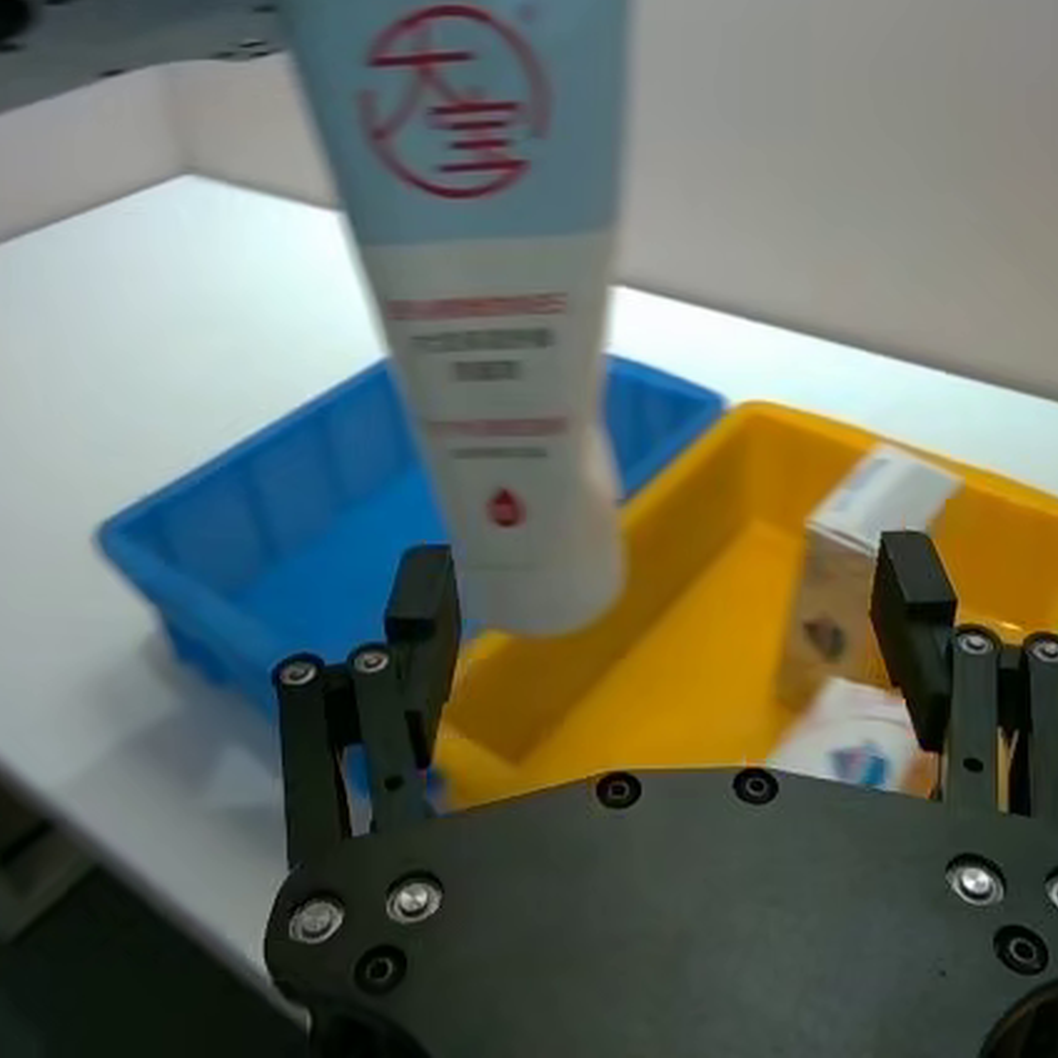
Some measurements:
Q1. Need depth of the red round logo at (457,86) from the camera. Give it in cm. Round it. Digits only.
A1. 18

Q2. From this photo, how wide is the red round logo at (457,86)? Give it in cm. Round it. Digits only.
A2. 4

